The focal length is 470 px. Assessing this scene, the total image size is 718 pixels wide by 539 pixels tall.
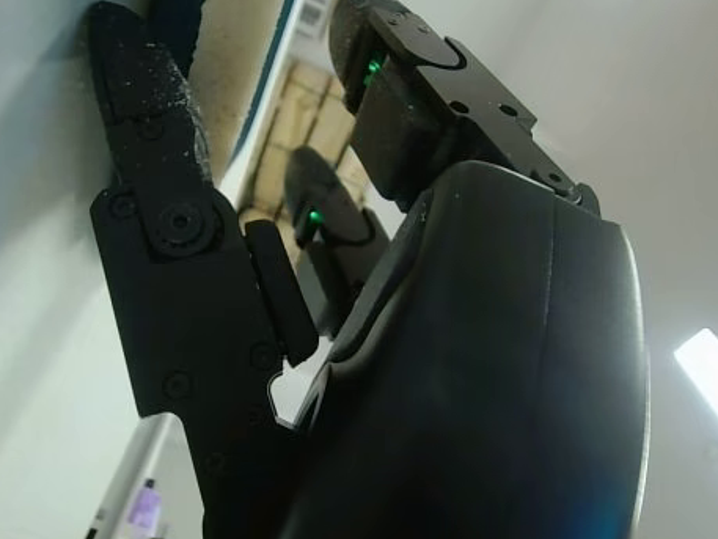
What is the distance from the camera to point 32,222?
100 millimetres

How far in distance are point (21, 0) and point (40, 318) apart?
0.09m

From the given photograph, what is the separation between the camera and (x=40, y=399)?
0.515ft

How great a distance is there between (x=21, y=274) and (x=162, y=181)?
60 millimetres

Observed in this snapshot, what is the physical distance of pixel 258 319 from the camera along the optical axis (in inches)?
2.90

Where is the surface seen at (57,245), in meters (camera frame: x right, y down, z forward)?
(-0.082, -0.006, 0.120)

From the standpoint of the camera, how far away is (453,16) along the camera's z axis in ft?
11.70

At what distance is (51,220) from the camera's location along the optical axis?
0.11 m

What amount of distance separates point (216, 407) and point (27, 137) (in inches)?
2.55

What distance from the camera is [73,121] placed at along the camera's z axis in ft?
0.33

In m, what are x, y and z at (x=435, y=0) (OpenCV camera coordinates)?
(0.562, -1.985, 3.554)

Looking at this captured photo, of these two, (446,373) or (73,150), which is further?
(73,150)

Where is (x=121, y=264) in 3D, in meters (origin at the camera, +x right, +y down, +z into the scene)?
(-0.037, -0.001, 0.071)

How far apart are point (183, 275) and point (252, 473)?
1.26 inches

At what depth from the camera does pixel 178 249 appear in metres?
0.07

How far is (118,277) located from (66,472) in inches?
9.85

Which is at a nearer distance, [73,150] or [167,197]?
[167,197]

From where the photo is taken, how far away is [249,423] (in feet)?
0.23

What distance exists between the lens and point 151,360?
0.07 metres

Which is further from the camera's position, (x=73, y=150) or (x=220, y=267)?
(x=73, y=150)
